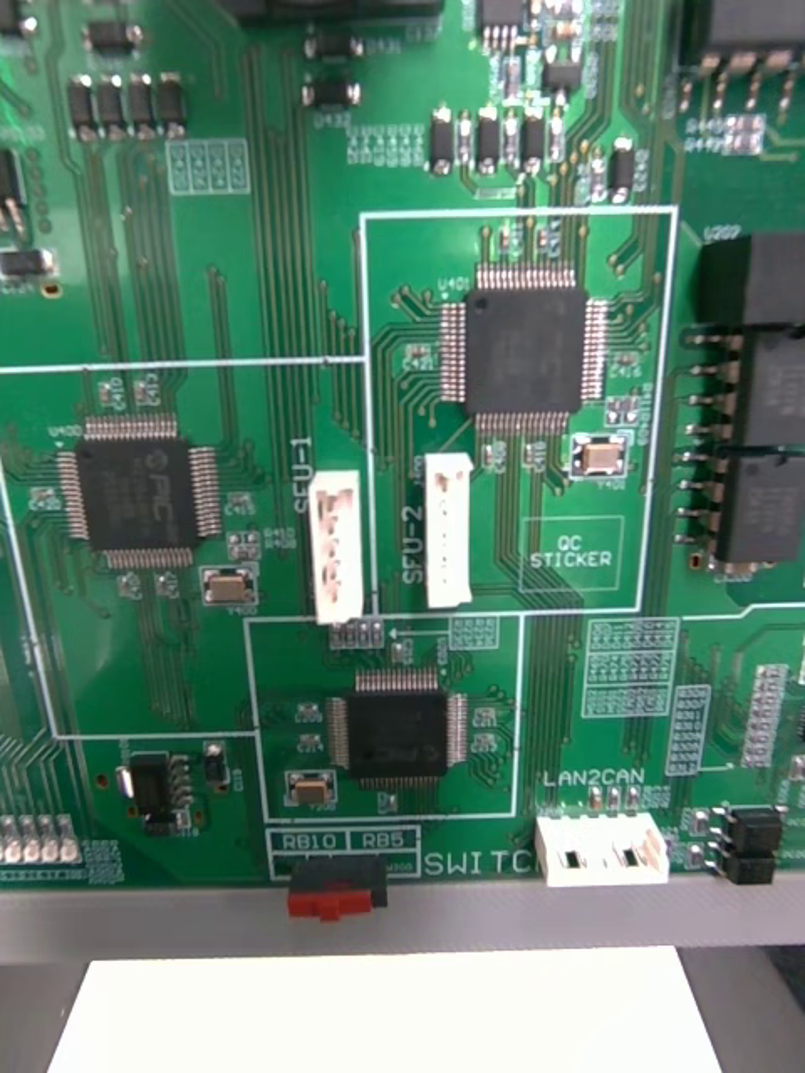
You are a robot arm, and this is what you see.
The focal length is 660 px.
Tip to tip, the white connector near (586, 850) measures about 0.013 m.
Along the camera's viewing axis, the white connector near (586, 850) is 0.068 m out.
